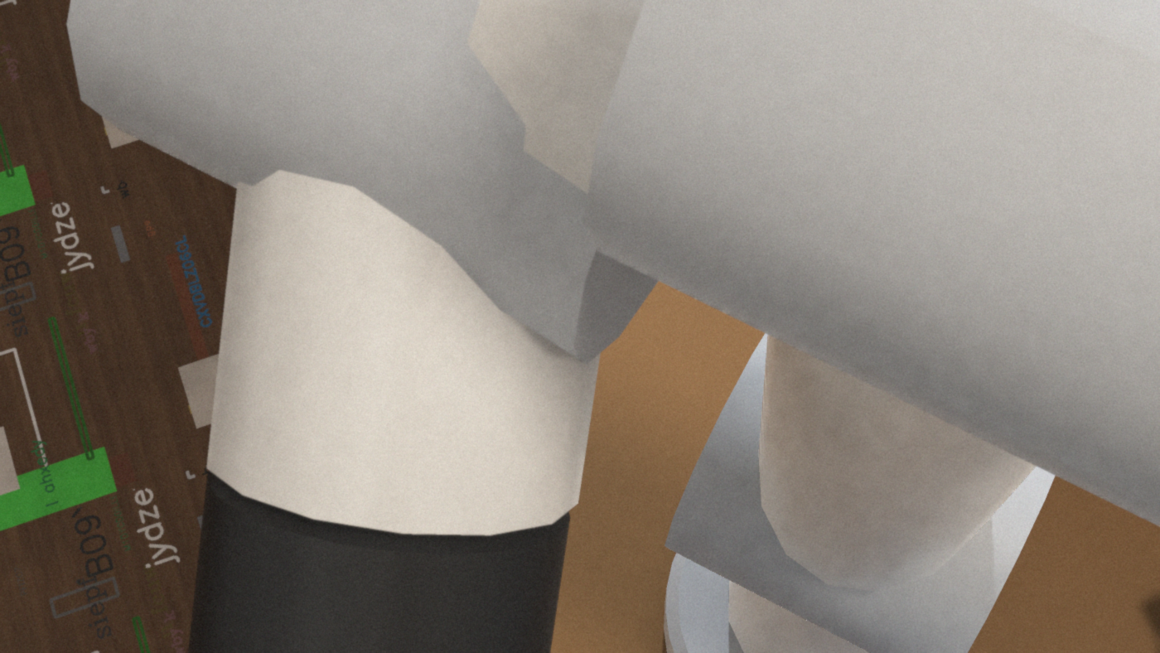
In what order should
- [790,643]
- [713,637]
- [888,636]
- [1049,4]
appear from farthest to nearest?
[713,637] > [790,643] > [888,636] > [1049,4]

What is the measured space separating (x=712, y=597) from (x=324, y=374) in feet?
1.297

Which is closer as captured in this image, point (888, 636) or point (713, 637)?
point (888, 636)

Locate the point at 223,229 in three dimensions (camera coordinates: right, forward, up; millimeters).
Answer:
(-275, 1513, 75)

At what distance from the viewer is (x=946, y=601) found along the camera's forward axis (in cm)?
47.9

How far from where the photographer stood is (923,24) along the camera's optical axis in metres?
0.202

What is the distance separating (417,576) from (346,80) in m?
0.070

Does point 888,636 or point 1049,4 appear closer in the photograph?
point 1049,4

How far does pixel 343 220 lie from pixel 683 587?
0.403 metres

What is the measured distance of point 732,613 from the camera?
2.070 feet

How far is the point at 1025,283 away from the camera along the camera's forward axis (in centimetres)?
20.5

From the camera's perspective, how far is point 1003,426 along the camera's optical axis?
22.1cm

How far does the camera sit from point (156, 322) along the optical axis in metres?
1.487

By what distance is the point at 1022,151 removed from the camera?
0.200 m

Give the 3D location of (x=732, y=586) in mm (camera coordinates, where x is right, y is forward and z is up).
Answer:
(49, 626, -83)

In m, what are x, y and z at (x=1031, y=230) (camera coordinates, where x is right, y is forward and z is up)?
(0.047, 0.202, 0.010)

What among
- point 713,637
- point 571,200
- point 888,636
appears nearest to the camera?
point 571,200

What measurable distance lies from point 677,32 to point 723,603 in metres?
0.457

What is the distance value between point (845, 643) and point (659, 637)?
0.127 meters

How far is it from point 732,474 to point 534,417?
21.8 centimetres

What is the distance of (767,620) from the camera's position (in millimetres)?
578

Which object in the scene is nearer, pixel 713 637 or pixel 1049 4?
pixel 1049 4

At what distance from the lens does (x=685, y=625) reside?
0.644 meters
